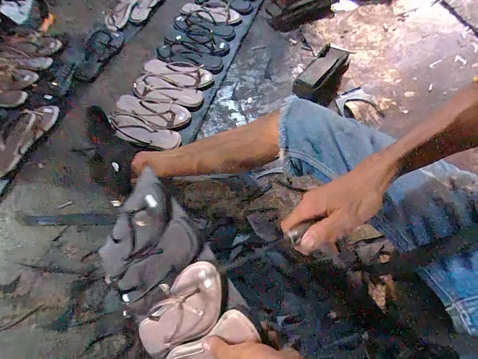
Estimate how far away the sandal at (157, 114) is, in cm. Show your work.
Edges: (115, 105), (190, 120)
Actual size ≈ 22.3 cm
Size in the image = √((190 − 115)² + (120 − 105)²) = 76 px
Focal length ≈ 250 px
Depth = focal length × actual size / size in the image = 250 × 22.3 / 76 = 73.4 cm
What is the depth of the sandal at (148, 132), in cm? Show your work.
Edges: (108, 118), (181, 142)
Actual size ≈ 21.4 cm
Size in the image = √((181 − 108)² + (142 − 118)²) = 77 px
Depth = focal length × actual size / size in the image = 250 × 21.4 / 77 = 69.5 cm
